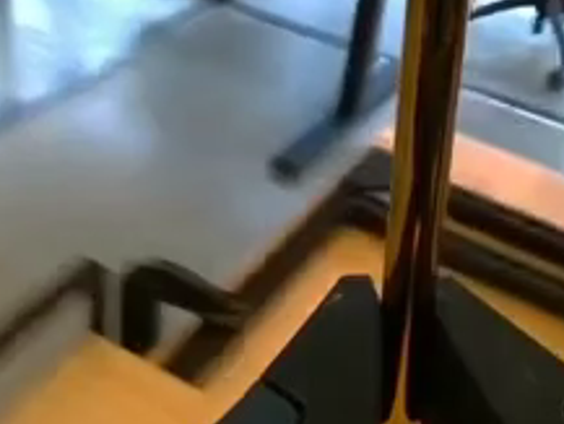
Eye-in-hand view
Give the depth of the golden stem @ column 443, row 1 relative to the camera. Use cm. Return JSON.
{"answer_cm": 8.3}
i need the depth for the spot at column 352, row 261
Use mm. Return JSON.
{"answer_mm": 593}
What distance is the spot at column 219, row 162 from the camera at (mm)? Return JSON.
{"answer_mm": 2199}
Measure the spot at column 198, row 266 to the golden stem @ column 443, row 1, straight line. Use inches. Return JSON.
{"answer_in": 71.4}
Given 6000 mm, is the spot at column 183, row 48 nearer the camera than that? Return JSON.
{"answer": true}
